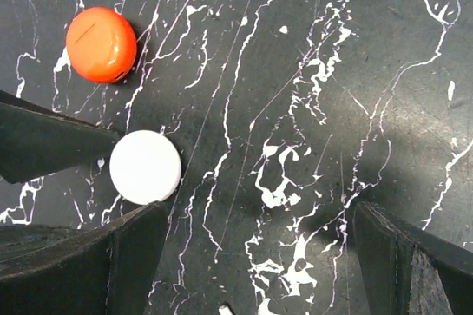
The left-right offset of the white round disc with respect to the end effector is 8 cm to the left.
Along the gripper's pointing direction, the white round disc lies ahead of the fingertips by 6 cm.
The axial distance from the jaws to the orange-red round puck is 12 cm.
